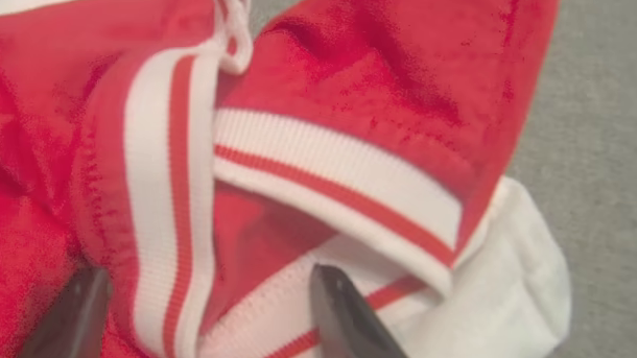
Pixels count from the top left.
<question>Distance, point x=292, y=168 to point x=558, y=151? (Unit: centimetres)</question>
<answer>about 10.4 cm</answer>
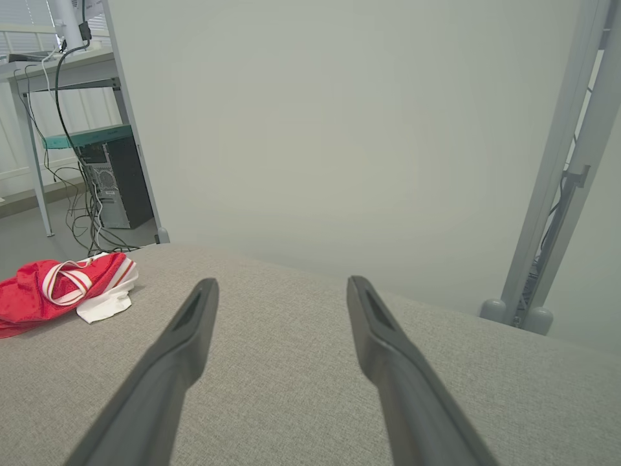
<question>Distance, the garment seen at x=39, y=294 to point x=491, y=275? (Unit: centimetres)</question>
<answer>about 74.5 cm</answer>
